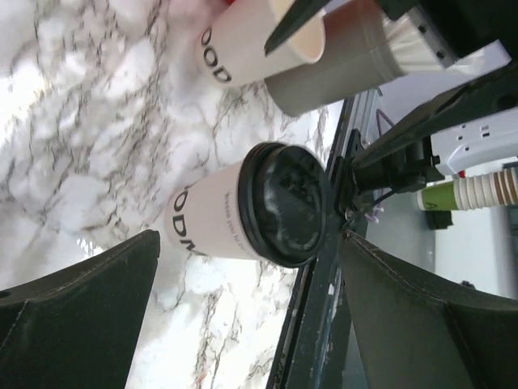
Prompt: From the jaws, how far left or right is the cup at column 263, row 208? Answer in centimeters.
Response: right 0.8 centimetres

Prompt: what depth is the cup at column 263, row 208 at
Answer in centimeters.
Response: 19.1 centimetres

